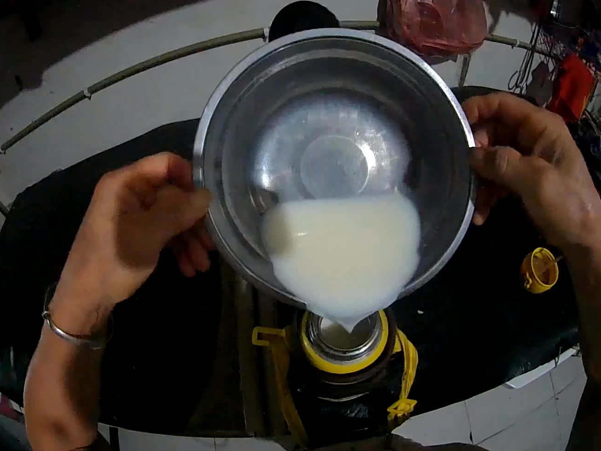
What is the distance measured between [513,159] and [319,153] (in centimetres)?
14.4

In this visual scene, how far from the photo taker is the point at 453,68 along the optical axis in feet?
2.46

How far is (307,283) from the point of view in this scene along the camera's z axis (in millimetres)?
189

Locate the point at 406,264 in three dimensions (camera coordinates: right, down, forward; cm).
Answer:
(7.5, 2.7, 18.9)

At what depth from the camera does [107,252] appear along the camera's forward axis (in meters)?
0.12

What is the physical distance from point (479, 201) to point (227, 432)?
380mm

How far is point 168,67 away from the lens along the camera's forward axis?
2.075ft

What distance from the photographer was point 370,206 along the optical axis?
0.717 feet

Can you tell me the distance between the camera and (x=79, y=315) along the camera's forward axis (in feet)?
0.42

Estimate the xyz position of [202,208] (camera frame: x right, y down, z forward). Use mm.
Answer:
(-58, -10, 161)

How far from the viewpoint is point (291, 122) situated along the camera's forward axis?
0.22m

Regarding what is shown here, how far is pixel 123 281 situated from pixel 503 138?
0.25 metres

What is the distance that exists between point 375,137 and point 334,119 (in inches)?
1.41

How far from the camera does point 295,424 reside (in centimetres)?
27.2

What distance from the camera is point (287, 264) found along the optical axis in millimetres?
197

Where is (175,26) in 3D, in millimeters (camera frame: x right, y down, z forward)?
(-314, -522, 556)
